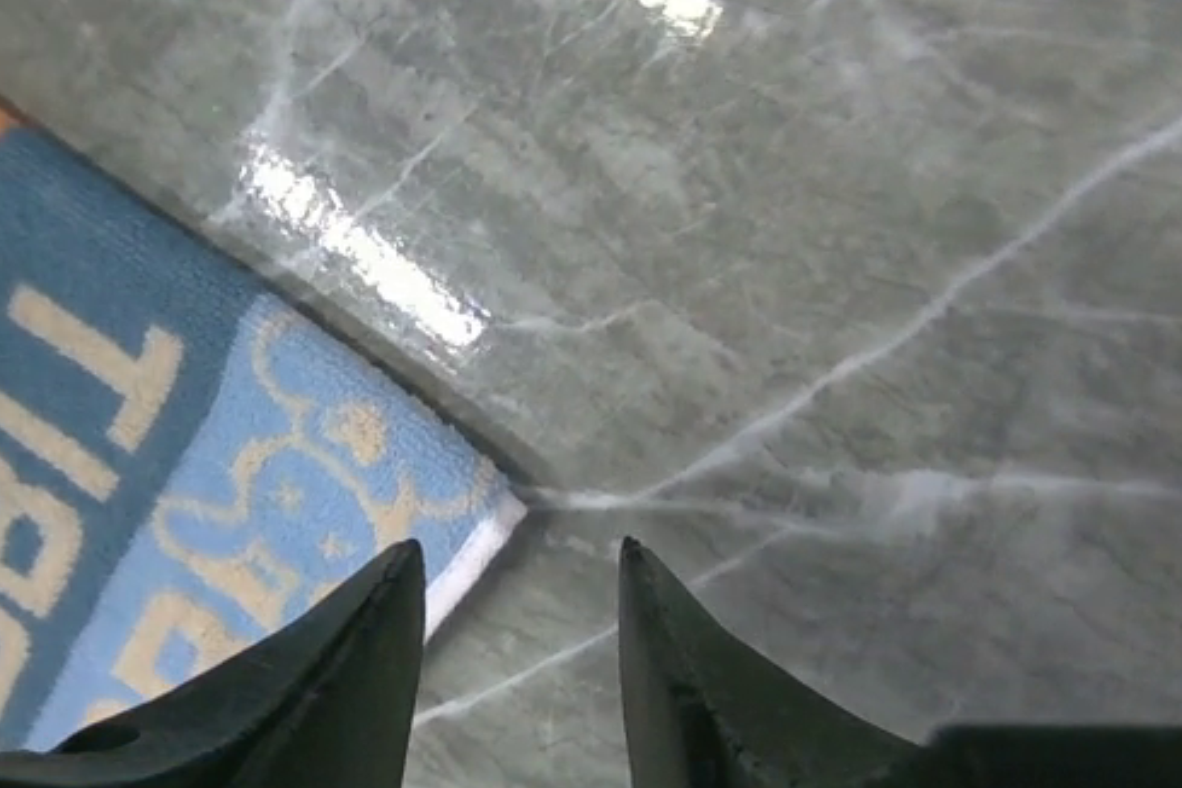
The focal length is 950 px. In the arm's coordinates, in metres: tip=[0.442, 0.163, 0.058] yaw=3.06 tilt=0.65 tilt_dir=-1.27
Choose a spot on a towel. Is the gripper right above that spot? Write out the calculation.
Towel: at (66, 462)
Spot straight below the gripper: (584, 482)
Gap right in the image ≈ -0.122 m
Gap up in the image ≈ -0.005 m, ignoring height (the point only appears above the landing spot because of the viewpoint)
Image right, in the arm's axes = (cos(yaw), sin(yaw)) = (cos(3.06), sin(3.06)) = (-0.997, 0.082)
Image up, in the arm's axes = (-sin(yaw), cos(yaw)) = (-0.082, -0.997)
Move = gap right × image right + gap up × image up = -0.122 × (-0.997, 0.082) + (-0.005) × (-0.082, -0.997) = (0.122, -0.005) m
New position = tip + move = (0.442, 0.163) + (0.122, -0.005) = (0.564, 0.158) m
Distance to move = √(0.122² + (-0.005)²) = 0.122 m
Lined up (within 0.02 m)? 0.122 ≥ 0.02, so no
